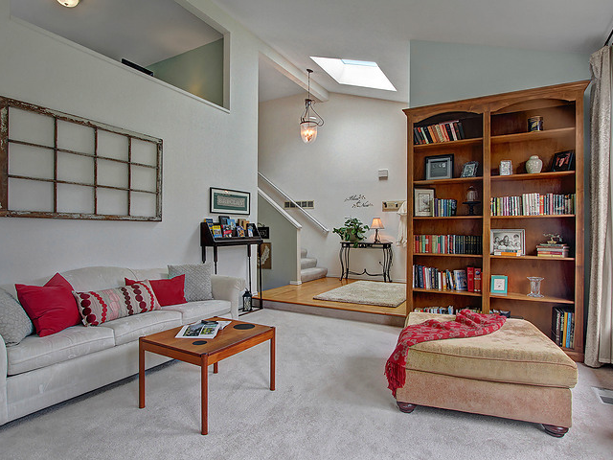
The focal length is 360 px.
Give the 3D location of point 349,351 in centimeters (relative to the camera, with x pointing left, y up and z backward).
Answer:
(-40, -114, -340)

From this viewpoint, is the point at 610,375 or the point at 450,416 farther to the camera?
the point at 610,375

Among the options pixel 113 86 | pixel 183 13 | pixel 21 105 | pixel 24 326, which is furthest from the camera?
pixel 183 13

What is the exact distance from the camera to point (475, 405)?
215 cm

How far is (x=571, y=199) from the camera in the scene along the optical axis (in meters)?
3.30

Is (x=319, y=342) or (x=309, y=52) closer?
(x=319, y=342)

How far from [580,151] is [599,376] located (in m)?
1.90

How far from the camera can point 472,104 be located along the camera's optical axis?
3652 mm

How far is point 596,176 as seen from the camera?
3.09 m

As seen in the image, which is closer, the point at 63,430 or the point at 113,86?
the point at 63,430

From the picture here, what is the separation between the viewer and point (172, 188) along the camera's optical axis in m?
4.21

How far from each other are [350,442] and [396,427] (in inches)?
12.6

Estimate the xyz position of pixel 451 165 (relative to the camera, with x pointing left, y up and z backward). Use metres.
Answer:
(-1.60, 0.71, -3.95)

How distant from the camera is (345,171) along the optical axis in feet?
25.5

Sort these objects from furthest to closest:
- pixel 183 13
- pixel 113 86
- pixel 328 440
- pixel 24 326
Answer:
1. pixel 183 13
2. pixel 113 86
3. pixel 24 326
4. pixel 328 440

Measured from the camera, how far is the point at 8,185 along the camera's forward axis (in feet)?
9.16

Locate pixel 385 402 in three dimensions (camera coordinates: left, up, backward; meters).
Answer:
(-0.53, -1.15, -2.39)

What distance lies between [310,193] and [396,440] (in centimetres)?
649

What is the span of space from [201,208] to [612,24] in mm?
4406

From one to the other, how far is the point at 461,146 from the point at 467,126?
22 centimetres

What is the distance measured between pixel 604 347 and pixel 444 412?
1778 mm

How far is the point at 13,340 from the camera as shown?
7.20 feet

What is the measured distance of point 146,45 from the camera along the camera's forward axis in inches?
214
